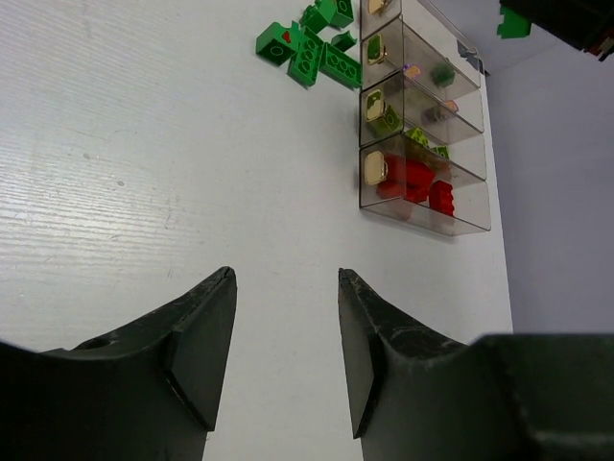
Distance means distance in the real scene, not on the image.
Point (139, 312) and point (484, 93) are 79.0cm apart.
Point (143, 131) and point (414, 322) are 27.9cm apart.
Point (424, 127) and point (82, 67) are 46.2cm apart.
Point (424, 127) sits 57.4cm from the camera.
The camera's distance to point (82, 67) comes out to 27.7cm.
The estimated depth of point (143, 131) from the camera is 30.1cm.
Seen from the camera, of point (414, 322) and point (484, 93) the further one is point (484, 93).
